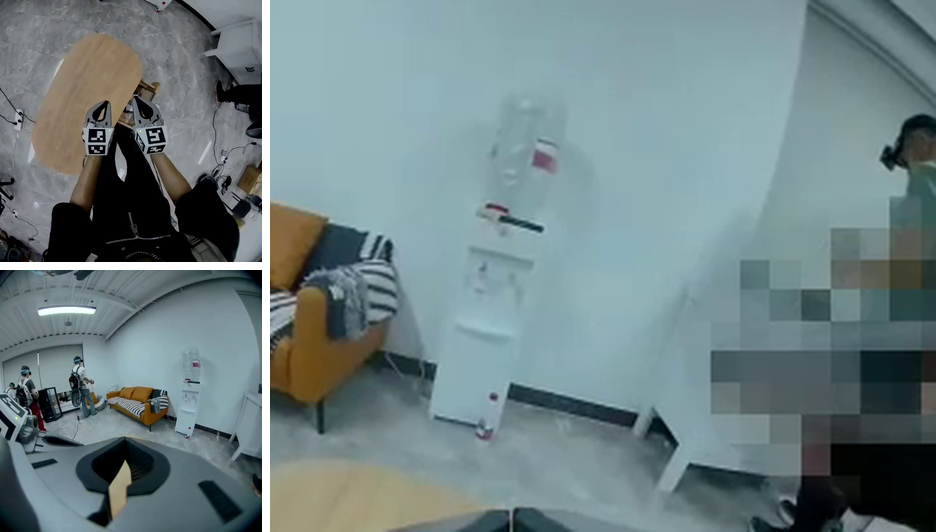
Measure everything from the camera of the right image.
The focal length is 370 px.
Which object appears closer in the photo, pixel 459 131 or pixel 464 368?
pixel 464 368

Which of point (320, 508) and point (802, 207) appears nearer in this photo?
point (320, 508)

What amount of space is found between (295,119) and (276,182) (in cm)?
31.2

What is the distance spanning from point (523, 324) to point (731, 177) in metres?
1.186

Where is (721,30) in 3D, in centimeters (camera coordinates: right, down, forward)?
(59.2, -111.2, 168.8)

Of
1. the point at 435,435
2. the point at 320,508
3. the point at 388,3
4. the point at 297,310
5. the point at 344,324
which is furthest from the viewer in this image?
the point at 388,3

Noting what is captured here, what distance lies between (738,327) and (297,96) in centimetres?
209.8

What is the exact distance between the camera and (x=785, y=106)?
1.810m

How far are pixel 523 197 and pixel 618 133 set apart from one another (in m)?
0.574

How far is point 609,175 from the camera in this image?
1.653m

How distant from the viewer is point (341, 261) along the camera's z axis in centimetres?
132.0

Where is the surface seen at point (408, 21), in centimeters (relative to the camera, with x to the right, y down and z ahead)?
(-77.4, -111.8, 137.1)

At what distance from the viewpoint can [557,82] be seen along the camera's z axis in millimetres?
1556

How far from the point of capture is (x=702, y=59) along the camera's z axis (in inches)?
66.34

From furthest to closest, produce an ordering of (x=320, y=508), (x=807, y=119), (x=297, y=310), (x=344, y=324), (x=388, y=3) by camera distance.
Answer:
(x=807, y=119)
(x=388, y=3)
(x=344, y=324)
(x=297, y=310)
(x=320, y=508)

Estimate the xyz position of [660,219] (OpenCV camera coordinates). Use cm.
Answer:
(26.1, -21.2, 173.0)

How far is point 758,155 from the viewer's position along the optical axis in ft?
5.915

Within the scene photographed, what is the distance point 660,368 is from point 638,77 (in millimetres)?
1348

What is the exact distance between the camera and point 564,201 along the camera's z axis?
162.4 cm

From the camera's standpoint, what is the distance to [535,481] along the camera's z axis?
1172 millimetres

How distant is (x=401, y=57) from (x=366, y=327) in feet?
3.862

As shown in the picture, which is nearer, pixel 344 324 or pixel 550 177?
pixel 344 324

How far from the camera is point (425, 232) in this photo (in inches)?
59.08
